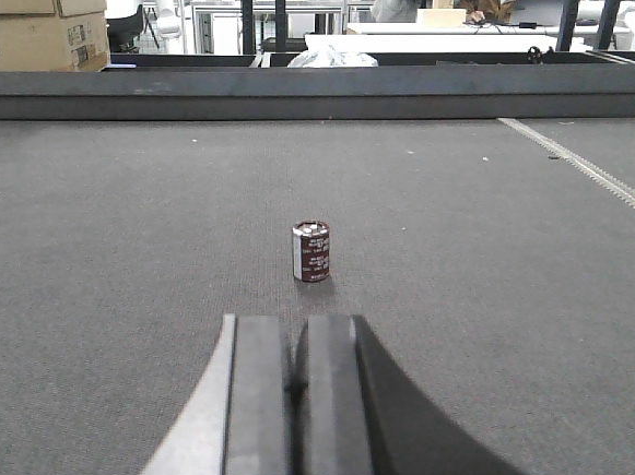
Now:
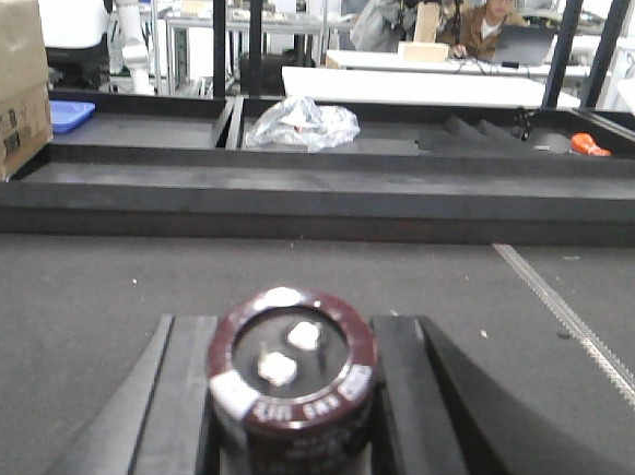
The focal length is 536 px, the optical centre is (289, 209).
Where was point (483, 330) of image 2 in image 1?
[485, 157]
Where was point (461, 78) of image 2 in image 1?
[479, 36]
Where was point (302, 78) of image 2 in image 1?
[324, 40]
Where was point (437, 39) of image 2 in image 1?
[455, 6]
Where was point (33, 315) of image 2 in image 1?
[118, 156]
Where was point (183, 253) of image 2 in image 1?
[231, 127]
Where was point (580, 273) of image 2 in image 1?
[574, 130]
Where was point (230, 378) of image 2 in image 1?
out of view
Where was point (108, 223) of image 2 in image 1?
[168, 108]
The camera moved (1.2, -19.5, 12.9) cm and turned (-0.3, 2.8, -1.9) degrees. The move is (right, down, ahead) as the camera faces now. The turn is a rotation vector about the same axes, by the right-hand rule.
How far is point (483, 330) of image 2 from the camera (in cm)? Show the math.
Match in image 1: (485, 157)
Lens distortion: small
Without the rotation = (485, 157) rotated by (0.3, -2.8, 1.9) degrees = (458, 161)
Disparity in y = 161 - 330 = -169 px
Pixels from centre = 161 - 209 = -48 px
Depth = (focal length * move down - pixels from centre * move ahead) / disparity = (536 * (-19.5) - (-48) * 12.9) / (-169) = (-10452 - (-619.2)) / (-169) = -9832.8 / (-169) = 58.2 cm
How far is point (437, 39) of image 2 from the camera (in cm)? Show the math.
Match in image 1: (455, 6)
Lens distortion: small
Without the rotation = (455, 6) rotated by (0.3, -2.8, 1.9) degrees = (434, 11)
Disparity in y = 11 - 39 = -28 px
Pixels from centre = 11 - 209 = -198 px
Depth = (focal length * move down - pixels from centre * move ahead) / disparity = (536 * (-19.5) - (-198) * 12.9) / (-28) = (-10452 - (-2554.2)) / (-28) = -7897.8 / (-28) = 282.1 cm
